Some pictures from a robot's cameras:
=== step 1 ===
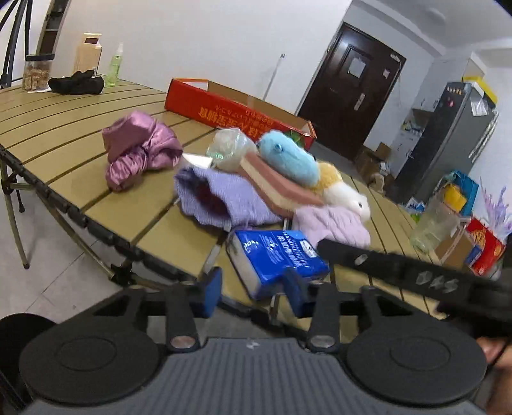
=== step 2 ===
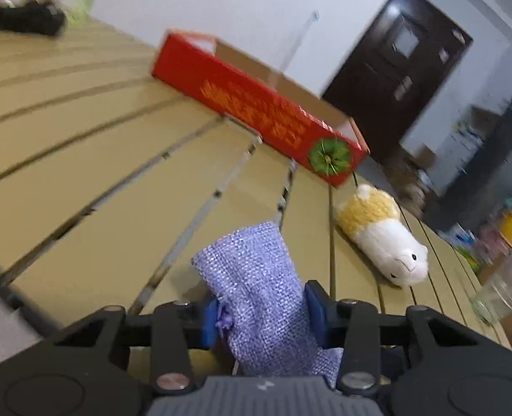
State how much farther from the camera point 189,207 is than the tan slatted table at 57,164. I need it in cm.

4.5 centimetres

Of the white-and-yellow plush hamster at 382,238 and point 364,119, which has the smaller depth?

the white-and-yellow plush hamster at 382,238

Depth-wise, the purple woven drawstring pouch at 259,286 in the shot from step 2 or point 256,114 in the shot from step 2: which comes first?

the purple woven drawstring pouch at 259,286 in the shot from step 2

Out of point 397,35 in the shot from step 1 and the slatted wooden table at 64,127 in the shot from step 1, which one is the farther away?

point 397,35 in the shot from step 1

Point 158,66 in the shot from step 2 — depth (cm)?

40.8 centimetres

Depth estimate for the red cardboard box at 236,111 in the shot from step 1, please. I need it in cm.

44.3 centimetres

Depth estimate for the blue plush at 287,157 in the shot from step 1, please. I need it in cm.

26.3 centimetres

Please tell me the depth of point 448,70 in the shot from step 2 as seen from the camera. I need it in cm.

306.4 centimetres

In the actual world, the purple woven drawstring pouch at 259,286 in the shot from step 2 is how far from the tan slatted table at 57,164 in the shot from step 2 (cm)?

16.0 centimetres

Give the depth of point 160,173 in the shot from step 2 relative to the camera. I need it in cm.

24.4 centimetres

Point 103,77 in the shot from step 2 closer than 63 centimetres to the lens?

yes

